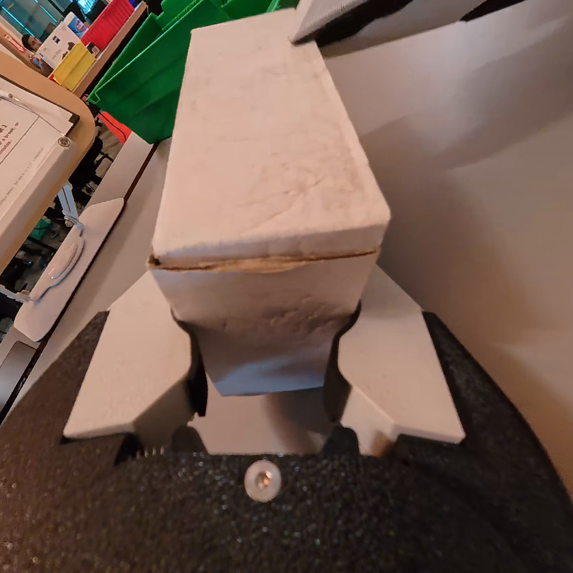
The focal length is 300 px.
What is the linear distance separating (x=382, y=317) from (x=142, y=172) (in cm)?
48.4

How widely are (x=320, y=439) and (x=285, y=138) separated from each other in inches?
5.03

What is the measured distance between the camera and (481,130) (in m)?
0.170

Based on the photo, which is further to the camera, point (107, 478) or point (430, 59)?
point (430, 59)

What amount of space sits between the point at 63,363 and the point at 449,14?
17.6 centimetres

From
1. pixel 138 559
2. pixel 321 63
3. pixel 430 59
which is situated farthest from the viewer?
pixel 430 59

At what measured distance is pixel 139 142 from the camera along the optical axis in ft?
1.722

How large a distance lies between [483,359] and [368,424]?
0.268 ft

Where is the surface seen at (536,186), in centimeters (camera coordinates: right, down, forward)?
(11.2, -4.6, 14.3)

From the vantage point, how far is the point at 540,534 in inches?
2.06

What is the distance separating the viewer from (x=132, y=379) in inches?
2.73

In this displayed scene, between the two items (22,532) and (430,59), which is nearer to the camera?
(22,532)

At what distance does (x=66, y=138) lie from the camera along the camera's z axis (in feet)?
1.042

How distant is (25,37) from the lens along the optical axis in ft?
13.195

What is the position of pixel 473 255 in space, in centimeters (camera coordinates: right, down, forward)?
(8.4, -1.5, 14.4)

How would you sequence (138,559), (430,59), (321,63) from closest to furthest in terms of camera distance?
1. (138,559)
2. (321,63)
3. (430,59)

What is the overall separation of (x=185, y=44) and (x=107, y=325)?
341mm

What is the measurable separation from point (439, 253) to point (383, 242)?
0.029 m

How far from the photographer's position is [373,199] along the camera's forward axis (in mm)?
67

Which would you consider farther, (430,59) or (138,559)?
(430,59)

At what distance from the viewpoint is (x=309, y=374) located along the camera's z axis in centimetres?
12.2

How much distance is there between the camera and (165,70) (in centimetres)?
32.9

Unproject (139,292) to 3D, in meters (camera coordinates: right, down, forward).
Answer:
(-0.049, 0.002, 0.096)
